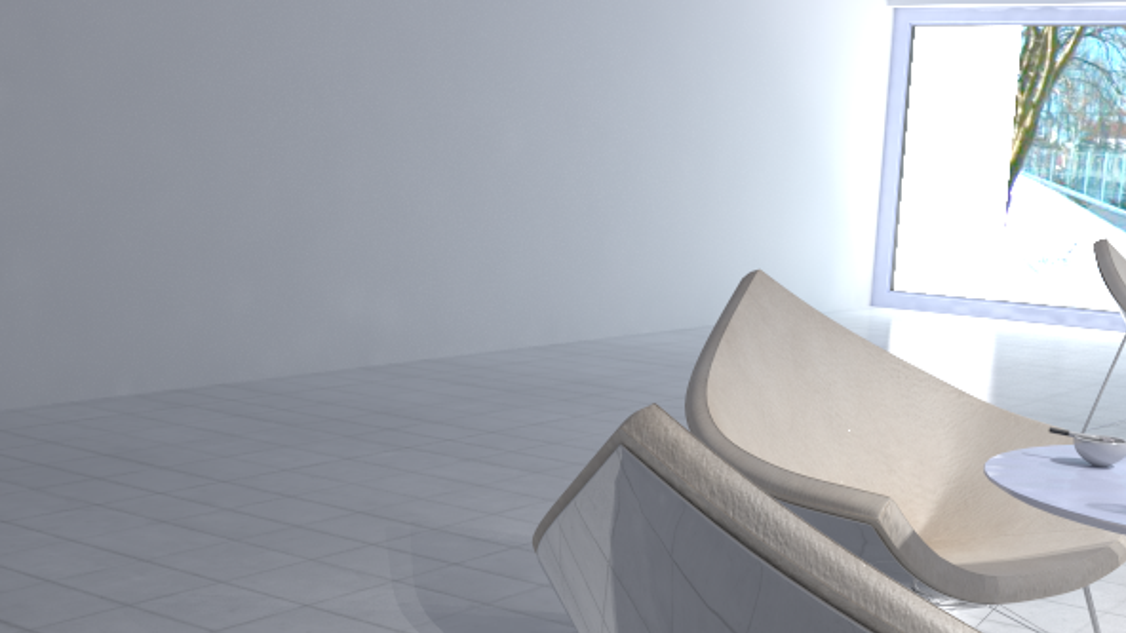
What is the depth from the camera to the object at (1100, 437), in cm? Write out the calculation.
Opposite edges: (1048, 429), (1122, 441)
Real size across the view ≈ 11.6 cm
Size in the image = √((1122 − 1048)² + (441 − 429)²) = 75 px
Focal length ≈ 1690 px
Distance from the camera = focal length × real size / size in the image = 1690 × 11.6 / 75 = 261.4 cm
